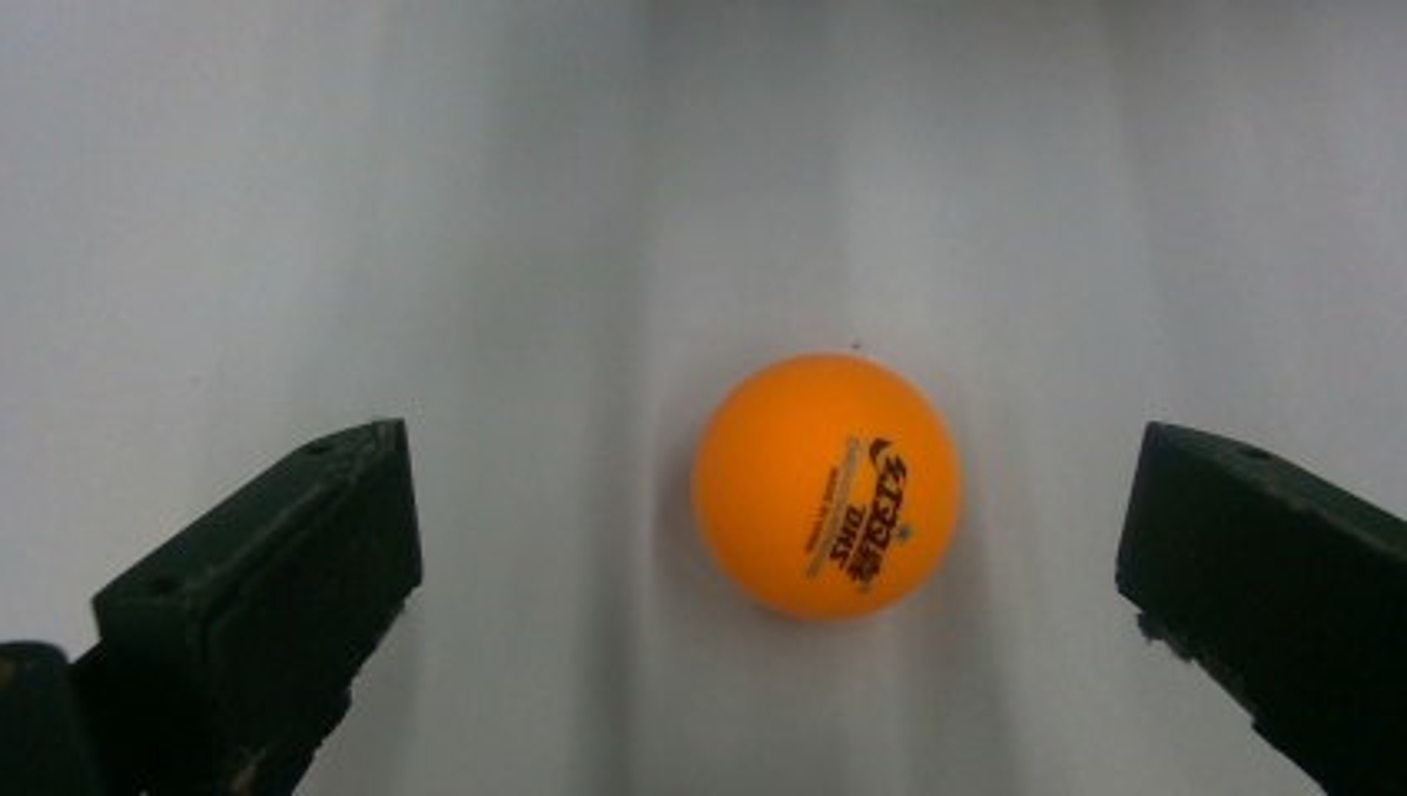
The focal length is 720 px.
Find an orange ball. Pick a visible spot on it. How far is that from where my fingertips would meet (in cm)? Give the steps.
Where the fingertips would meet: at (765, 446), depth ≈ 11.4 cm
Orange ball: at (827, 489), depth ≈ 9.3 cm
Forward = object depth − fingertip depth = 9.3 − 11.4 = -2.1 cm
Right of the fingertips ≈ 0.6 cm
Down from the fingertips ≈ 0.4 cm
Distance = √(forward² + right² + down²) = √((-2.1)² + 0.6² + 0.4²) = 2.2 cm
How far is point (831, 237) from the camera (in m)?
0.145
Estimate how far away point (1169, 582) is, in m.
0.084
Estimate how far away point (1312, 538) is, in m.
0.067
